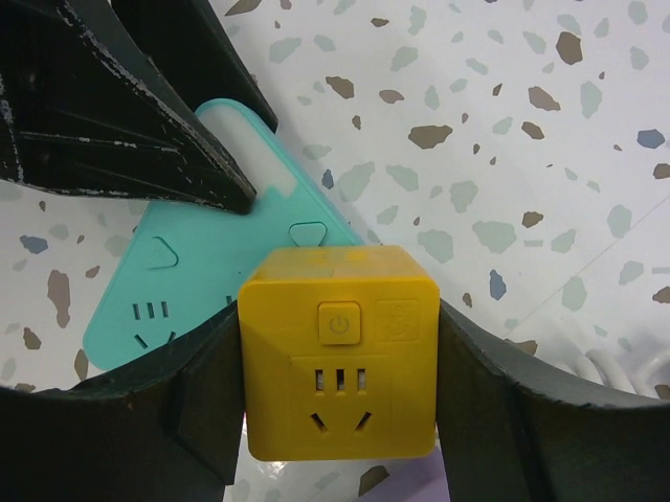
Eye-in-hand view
A straight line from the surface at (x=360, y=432) to the surface at (x=493, y=436) would be 5.5 cm long.
A straight line from the surface at (x=537, y=395) to the surface at (x=300, y=217) would be 13.0 cm long.
A straight line from the surface at (x=293, y=167) to the surface at (x=552, y=121) would be 15.9 cm long.
Of the surface at (x=552, y=121) and the surface at (x=293, y=167), the one sitting further away is the surface at (x=552, y=121).
The additional distance from the camera to the surface at (x=360, y=432), beyond the surface at (x=493, y=436), is 4.6 cm.
